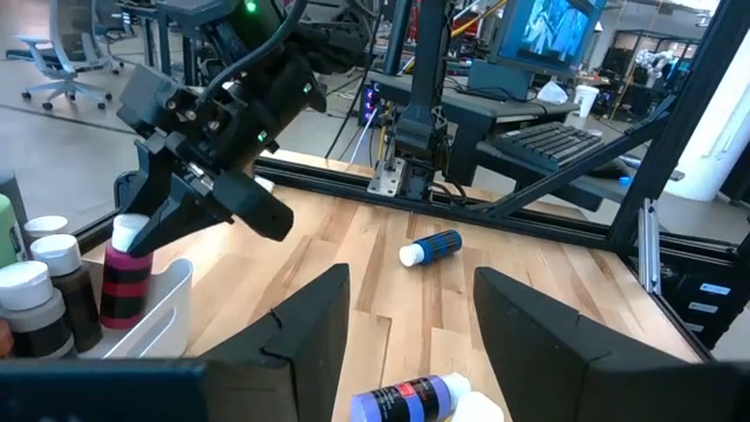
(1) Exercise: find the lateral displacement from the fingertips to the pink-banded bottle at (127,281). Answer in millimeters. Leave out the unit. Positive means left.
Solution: +212
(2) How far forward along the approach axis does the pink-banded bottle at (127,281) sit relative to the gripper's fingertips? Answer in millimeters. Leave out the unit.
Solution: 168
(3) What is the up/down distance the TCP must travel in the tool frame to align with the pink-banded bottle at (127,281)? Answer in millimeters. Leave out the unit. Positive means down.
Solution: +98
